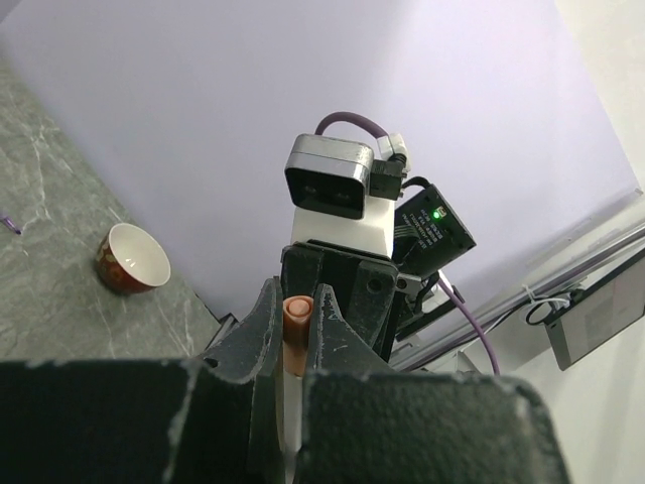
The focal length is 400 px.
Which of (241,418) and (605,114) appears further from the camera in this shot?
(605,114)

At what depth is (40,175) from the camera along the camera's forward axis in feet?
2.026

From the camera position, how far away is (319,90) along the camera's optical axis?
2.417 feet

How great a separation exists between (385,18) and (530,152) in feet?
1.219

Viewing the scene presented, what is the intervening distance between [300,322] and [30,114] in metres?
0.804

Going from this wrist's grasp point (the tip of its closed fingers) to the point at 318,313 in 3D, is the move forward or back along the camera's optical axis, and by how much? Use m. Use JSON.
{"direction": "back", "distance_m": 0.040}

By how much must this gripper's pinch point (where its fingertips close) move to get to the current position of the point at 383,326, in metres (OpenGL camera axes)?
(0.039, -0.026, -0.061)

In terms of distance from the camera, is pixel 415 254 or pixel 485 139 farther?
pixel 485 139

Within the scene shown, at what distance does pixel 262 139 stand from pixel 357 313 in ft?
2.047

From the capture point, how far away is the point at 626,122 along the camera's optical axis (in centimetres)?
74.6

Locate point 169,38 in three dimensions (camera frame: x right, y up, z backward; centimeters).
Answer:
(-28.1, 38.2, -72.6)

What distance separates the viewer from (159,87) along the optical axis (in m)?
0.749

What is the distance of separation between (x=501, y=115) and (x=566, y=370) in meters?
0.626

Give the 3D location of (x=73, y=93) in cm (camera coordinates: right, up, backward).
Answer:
(-48.5, 29.6, -76.2)

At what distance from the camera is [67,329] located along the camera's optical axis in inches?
19.61

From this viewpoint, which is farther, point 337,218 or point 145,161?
point 145,161

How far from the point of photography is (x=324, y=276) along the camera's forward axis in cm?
21.9

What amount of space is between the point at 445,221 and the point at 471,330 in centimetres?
59.4

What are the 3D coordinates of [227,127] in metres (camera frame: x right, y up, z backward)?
(-0.181, 0.226, -0.761)

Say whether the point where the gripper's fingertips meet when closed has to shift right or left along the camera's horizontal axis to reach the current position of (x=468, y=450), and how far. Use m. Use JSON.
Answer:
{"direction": "right", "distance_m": 0.017}

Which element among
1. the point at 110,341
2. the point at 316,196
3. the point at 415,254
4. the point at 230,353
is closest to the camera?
the point at 230,353

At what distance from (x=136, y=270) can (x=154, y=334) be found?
0.107 meters

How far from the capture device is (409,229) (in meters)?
0.274

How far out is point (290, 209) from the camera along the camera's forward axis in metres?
0.795

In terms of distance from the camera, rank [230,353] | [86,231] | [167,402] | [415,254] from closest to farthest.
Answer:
1. [167,402]
2. [230,353]
3. [415,254]
4. [86,231]

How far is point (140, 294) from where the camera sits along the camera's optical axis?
65.3 centimetres

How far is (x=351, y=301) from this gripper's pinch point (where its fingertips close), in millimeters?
59
